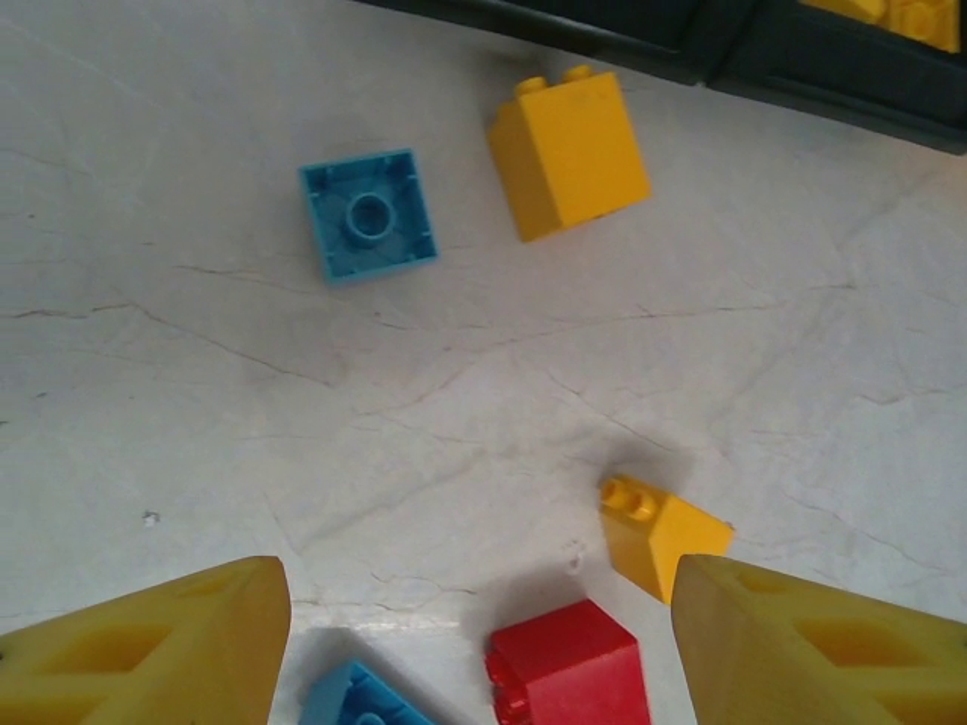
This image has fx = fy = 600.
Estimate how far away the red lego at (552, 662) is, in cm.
18.8
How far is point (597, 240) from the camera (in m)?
0.21
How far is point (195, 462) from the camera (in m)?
0.17
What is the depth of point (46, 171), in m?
0.16
